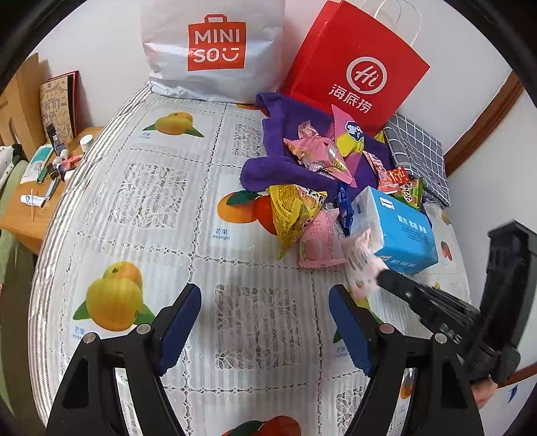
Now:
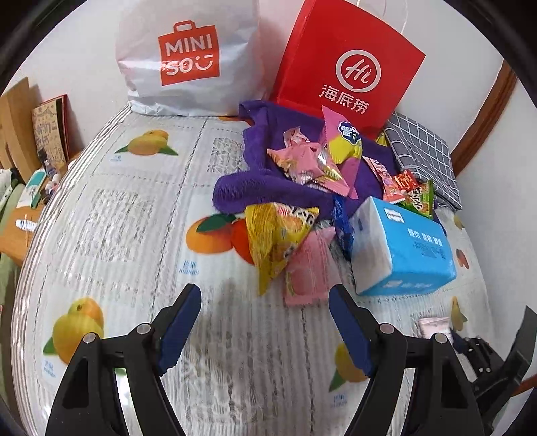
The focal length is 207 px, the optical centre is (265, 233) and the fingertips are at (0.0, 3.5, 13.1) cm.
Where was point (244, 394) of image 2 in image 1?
[268, 341]
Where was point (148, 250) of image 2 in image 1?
[184, 218]
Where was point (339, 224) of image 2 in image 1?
[343, 206]
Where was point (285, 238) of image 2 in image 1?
[305, 212]
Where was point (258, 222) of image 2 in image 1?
[286, 198]
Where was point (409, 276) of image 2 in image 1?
[397, 253]
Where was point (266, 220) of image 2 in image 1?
[293, 197]
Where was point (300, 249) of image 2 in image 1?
[312, 224]
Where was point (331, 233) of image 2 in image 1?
[336, 213]
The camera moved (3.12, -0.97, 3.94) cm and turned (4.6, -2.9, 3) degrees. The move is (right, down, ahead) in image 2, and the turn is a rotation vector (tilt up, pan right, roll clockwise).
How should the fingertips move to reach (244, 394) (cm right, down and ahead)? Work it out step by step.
Match in image 1: (268, 341)
Lens distortion: too large to triangulate
Estimated depth: about 11.7 cm
Right of the camera: about -1.5 cm
Down from the camera: about 11.8 cm
From the fingertips = (right, down, depth) - fingertips = (-1.5, 11.8, 11.7) - (0.0, 3.5, 13.1) = (-1.5, 8.3, -1.4) cm
Between the fingers? no
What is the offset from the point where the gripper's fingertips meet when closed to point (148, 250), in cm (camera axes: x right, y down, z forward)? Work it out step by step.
Match in image 1: (184, 218)
Lens distortion: too large to triangulate
Estimated depth: about 15.8 cm
Right of the camera: about -10.1 cm
Down from the camera: about 1.5 cm
From the fingertips = (right, down, depth) - fingertips = (-10.1, 1.5, 15.8) - (0.0, 3.5, 13.1) = (-10.1, -2.0, 2.7) cm
Between the fingers? no
